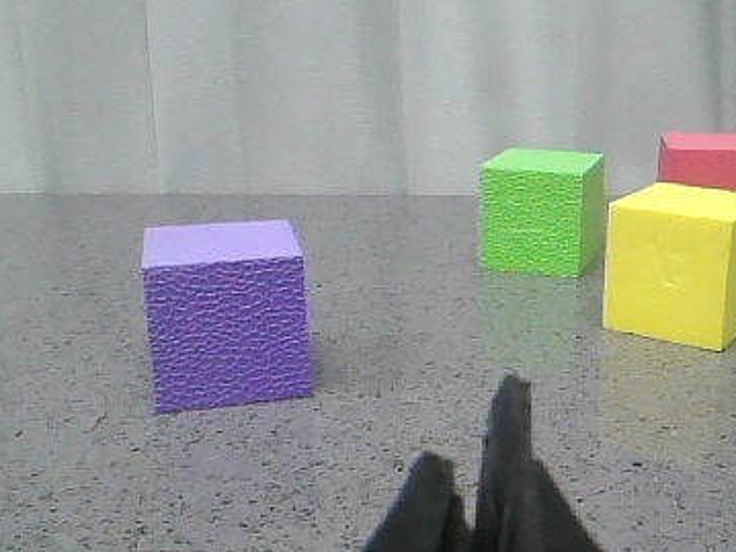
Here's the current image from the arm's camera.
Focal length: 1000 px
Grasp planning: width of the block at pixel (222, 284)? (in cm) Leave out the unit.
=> 5.8
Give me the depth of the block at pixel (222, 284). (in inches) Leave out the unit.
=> 15.0
